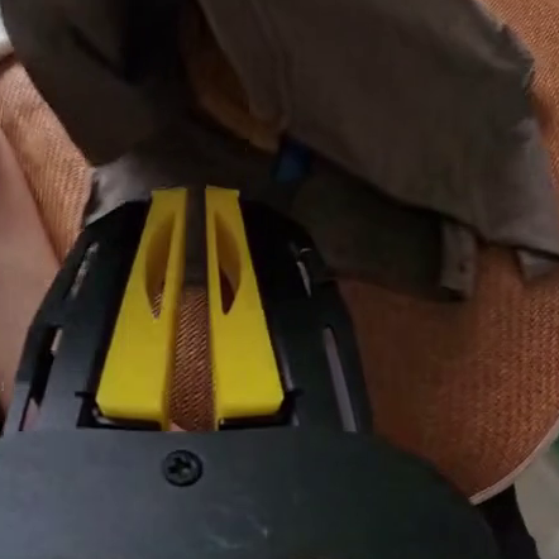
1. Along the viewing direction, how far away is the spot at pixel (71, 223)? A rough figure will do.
Approximately 0.25 m.
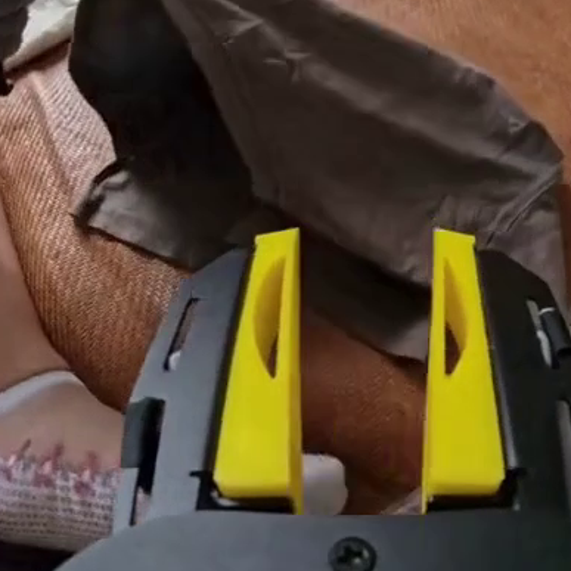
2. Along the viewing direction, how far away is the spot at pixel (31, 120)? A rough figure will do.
Approximately 0.40 m.
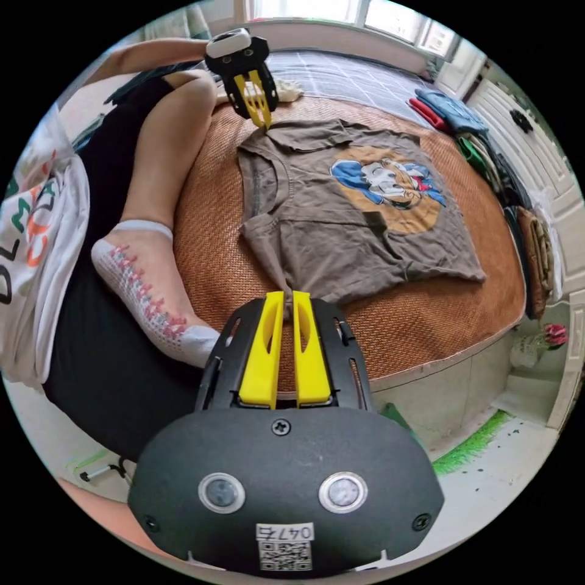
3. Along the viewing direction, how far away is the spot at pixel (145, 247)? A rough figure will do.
Approximately 0.16 m.
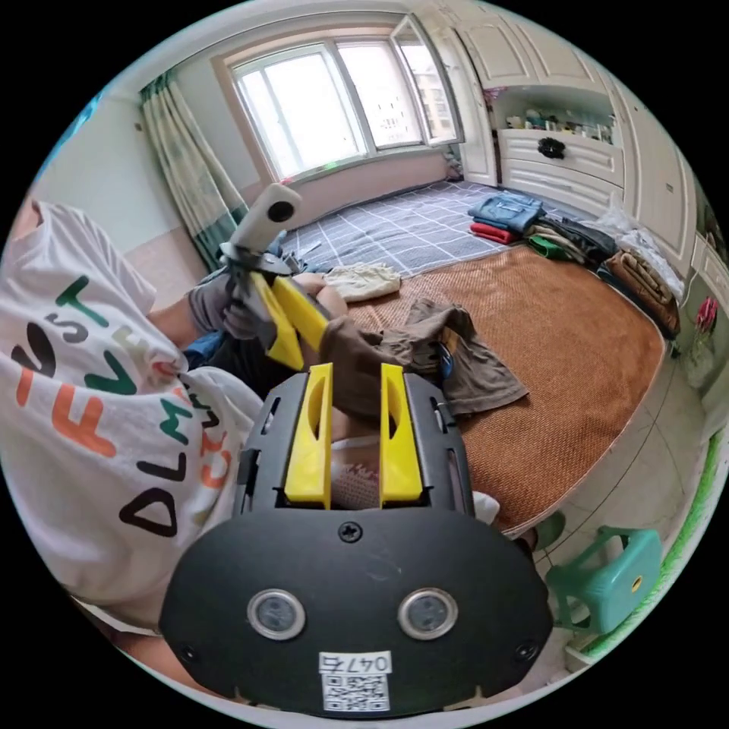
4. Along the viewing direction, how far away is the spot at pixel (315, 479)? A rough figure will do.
Approximately 0.06 m.
